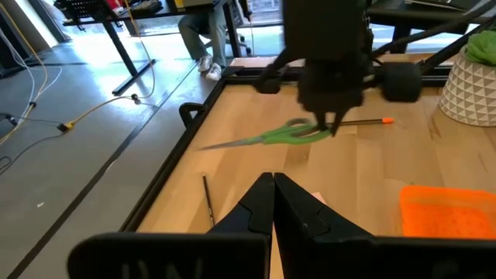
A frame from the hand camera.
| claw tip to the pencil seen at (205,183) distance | 43 cm |
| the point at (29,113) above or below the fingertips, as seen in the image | above |
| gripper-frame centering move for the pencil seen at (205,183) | 10 cm to the left, 20 cm down |
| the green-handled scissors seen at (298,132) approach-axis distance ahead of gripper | 25 cm |
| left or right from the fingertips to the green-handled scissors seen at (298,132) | right |
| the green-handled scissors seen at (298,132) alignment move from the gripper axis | 6 cm to the right, 5 cm down |
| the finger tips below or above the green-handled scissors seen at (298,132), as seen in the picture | below |
